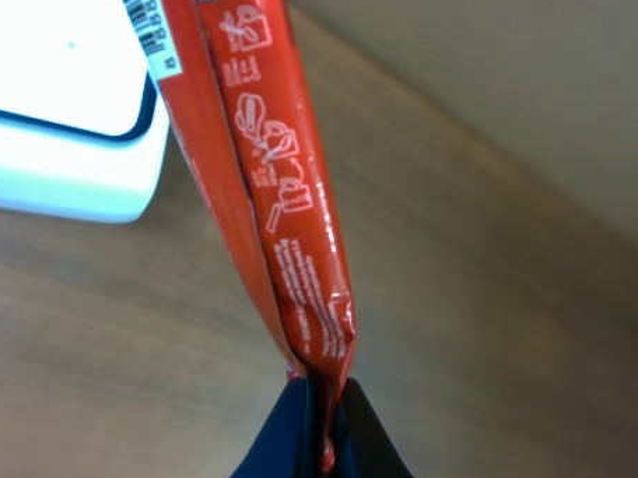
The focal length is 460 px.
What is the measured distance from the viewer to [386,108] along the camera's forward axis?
13.75 inches

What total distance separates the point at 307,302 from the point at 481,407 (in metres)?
0.35

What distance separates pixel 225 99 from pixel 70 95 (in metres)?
0.15

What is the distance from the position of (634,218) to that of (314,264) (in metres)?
0.54

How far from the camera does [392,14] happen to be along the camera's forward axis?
12.70 inches

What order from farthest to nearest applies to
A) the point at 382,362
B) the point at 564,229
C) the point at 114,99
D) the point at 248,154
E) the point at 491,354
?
the point at 564,229 → the point at 491,354 → the point at 382,362 → the point at 114,99 → the point at 248,154

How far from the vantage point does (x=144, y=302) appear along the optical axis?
255 millimetres

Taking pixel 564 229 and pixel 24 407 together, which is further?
pixel 564 229

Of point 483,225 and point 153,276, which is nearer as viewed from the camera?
point 153,276

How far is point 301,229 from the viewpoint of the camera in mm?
72

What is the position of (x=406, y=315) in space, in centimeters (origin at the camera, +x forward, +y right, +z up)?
(34.3, 6.6, -5.8)

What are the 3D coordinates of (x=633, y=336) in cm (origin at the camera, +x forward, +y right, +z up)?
(49.4, 34.8, -10.8)

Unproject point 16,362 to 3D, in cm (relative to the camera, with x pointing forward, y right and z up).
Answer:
(22.4, -14.9, -6.1)

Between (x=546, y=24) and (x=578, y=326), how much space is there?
299 millimetres

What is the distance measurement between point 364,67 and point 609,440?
1.451 ft

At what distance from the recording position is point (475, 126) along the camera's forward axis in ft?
1.30

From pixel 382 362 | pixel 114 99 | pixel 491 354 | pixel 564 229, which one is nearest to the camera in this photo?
pixel 114 99

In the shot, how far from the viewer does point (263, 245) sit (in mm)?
73

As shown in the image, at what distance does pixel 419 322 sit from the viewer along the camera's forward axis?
349 mm

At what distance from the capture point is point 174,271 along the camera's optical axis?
0.26 meters

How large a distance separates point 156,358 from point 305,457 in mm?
211

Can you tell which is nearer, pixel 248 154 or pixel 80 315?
pixel 248 154

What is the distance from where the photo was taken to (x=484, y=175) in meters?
0.40
